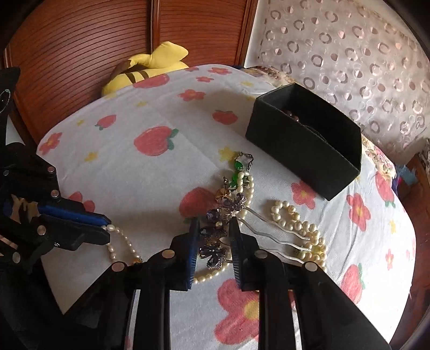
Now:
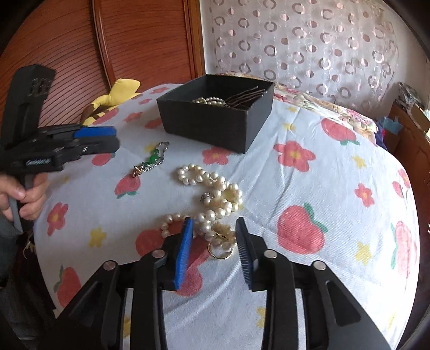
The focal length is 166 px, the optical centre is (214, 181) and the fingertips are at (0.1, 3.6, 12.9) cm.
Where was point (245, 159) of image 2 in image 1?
[328, 207]
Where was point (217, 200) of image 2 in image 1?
[310, 256]
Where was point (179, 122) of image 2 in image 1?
[271, 136]
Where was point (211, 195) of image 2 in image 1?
[304, 248]
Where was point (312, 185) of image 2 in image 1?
[366, 246]
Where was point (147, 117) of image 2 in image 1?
[212, 103]
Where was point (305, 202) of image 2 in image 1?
[359, 262]
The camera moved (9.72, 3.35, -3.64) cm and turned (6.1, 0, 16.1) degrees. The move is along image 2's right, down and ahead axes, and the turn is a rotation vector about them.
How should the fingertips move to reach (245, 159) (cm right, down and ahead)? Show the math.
Same point in image 1: (328, 207)
Lens distortion: too large to triangulate
Depth ≈ 18.6 cm
Right of the camera = (x - centre x) · depth / focal length = (245 - 214) · 18.6 / 166 = 3.5 cm
Down from the camera = (y - centre y) · depth / focal length = (159 - 181) · 18.6 / 166 = -2.5 cm
From the fingertips = (right, down, depth) - fingertips = (3.5, -2.5, 18.6) - (0.1, 3.6, 12.9) = (3.4, -6.1, 5.7) cm
Between the fingers? no
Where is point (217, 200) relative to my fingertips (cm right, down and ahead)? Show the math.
Same point in image 1: (310, 256)
Lens distortion: too large to triangulate
Depth ≈ 14.6 cm
Right of the camera = (x - centre x) · depth / focal length = (217 - 214) · 14.6 / 166 = 0.3 cm
Down from the camera = (y - centre y) · depth / focal length = (200 - 181) · 14.6 / 166 = 1.7 cm
From the fingertips = (right, down, depth) - fingertips = (0.3, 1.7, 14.6) - (0.1, 3.6, 12.9) = (0.2, -1.9, 1.7) cm
Between the fingers? no
